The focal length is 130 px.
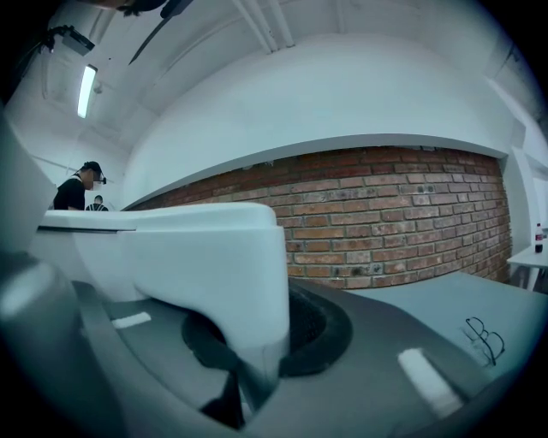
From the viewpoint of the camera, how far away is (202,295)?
53mm

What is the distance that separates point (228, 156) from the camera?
0.67 metres

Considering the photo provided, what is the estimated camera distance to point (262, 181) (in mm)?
730

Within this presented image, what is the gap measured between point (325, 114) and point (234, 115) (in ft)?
1.92

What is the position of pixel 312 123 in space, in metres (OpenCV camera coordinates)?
(0.189, -0.431, 0.520)

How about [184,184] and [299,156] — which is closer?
[299,156]

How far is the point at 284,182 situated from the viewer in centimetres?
68.0

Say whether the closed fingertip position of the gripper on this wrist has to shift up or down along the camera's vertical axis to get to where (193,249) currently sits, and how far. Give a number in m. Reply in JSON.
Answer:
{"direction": "up", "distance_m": 0.037}

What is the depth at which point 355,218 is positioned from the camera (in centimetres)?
52.5

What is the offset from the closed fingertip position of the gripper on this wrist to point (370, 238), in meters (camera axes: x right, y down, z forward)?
(0.439, 0.051, 0.382)

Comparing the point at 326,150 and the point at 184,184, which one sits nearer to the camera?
the point at 326,150

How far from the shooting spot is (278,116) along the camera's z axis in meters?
0.59

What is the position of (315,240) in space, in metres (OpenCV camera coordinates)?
(0.199, 0.122, 0.580)

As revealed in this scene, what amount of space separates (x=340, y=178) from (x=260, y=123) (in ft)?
1.70

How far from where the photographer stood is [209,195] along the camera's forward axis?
0.87 meters

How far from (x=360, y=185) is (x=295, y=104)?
0.55m

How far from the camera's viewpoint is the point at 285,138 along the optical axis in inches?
22.05

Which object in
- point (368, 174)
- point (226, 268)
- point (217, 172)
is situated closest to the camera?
point (226, 268)

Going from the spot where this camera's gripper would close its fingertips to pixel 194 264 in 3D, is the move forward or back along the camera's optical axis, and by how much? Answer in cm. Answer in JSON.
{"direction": "back", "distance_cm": 5.3}

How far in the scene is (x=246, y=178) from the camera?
77.5 cm

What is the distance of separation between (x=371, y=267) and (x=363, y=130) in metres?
0.60

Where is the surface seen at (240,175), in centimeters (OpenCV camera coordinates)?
(-21.1, -25.1, 79.6)

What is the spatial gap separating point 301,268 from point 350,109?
0.81 metres

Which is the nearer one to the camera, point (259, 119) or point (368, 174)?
point (368, 174)

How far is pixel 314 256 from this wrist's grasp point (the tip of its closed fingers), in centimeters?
52.4

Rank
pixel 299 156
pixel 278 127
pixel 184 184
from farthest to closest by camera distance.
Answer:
pixel 184 184
pixel 299 156
pixel 278 127

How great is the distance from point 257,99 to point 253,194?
63.8cm
